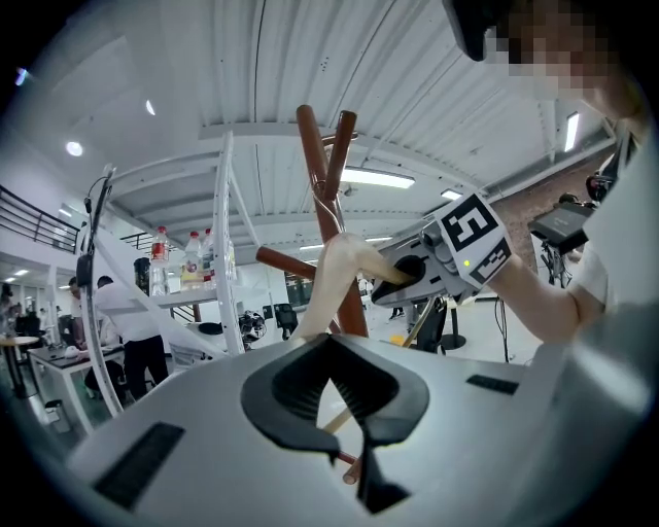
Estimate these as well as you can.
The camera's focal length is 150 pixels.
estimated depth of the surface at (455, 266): 5.9 in
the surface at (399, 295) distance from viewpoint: 7.7 in
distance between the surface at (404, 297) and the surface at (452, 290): 2.4 in
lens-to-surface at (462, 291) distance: 5.7 in
